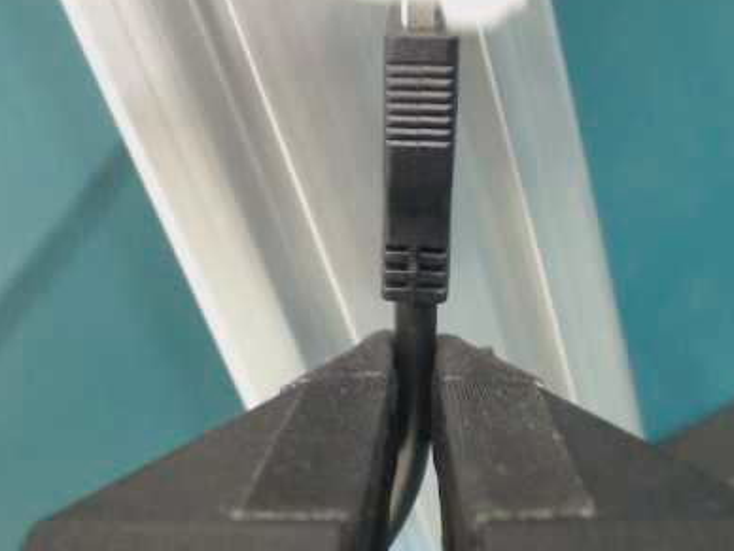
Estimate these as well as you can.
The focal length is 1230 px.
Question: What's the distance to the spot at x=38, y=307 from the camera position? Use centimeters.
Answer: 20.5 centimeters or so.

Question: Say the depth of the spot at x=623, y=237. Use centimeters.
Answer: It's roughly 22.1 centimeters from the lens.

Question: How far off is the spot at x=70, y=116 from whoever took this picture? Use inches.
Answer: Roughly 7.5 inches.

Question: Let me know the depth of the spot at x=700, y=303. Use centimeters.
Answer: Its depth is about 23.2 centimeters.

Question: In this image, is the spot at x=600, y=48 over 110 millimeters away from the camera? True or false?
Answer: true

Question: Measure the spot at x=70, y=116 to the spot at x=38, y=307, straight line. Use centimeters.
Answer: ~3.4 centimeters

